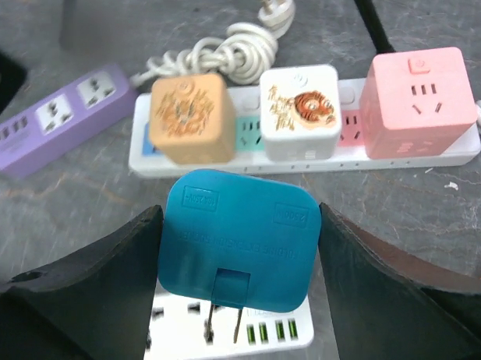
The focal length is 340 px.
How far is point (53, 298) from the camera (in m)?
0.062
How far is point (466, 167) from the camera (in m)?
0.292
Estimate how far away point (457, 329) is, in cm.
5.5
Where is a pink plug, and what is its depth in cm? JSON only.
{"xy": [419, 111], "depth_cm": 22.1}
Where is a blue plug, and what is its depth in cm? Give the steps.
Location: (242, 224)
Endpoints: (163, 229), (315, 254)
Span in pixels = √((315 - 163)² + (254 - 229)²) = 154 px
Real span ≈ 6.2 cm
Distance from the camera = focal length × real span / span in pixels = 340 × 6.2 / 154 = 13.7 cm
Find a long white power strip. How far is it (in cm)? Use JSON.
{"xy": [152, 165], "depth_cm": 30.4}
